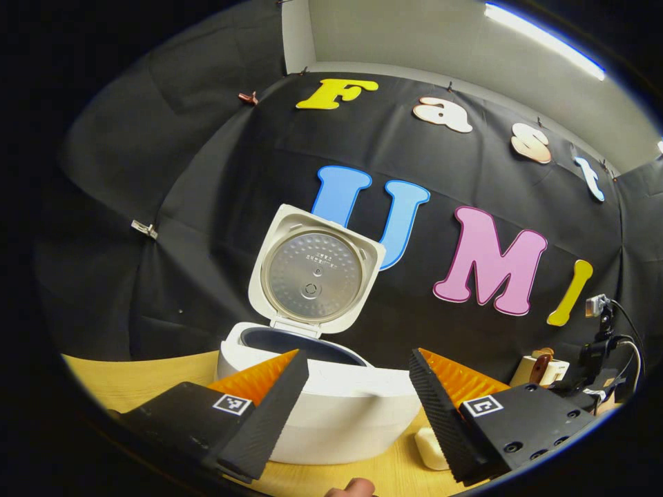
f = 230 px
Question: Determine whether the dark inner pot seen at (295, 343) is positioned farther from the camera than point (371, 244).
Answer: Nope.

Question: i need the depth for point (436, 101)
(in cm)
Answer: Point (436, 101) lies at roughly 63.0 centimeters from the camera.

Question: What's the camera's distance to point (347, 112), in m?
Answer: Point (347, 112) is at a depth of 0.684 meters.

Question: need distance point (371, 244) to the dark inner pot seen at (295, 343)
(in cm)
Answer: The straight-line distance between point (371, 244) and the dark inner pot seen at (295, 343) is 26.2 centimeters.

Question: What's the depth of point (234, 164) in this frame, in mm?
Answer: The camera sees point (234, 164) at a depth of 717 millimeters.

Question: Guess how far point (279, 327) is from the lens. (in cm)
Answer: Point (279, 327) has a depth from the camera of 40.5 centimeters.

